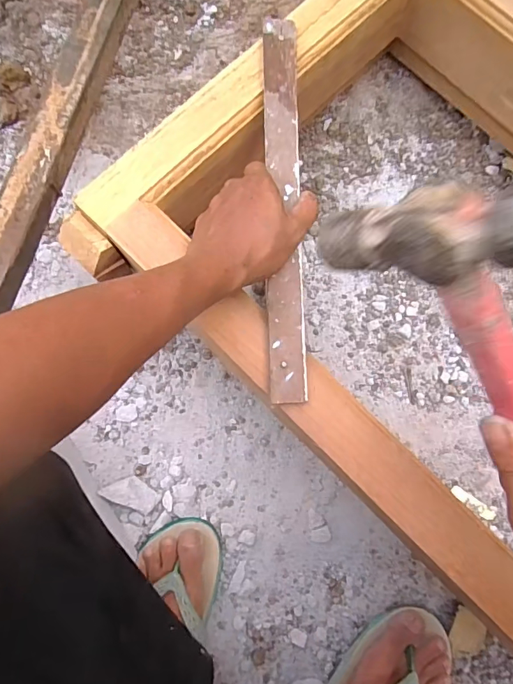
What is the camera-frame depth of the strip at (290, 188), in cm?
42.3
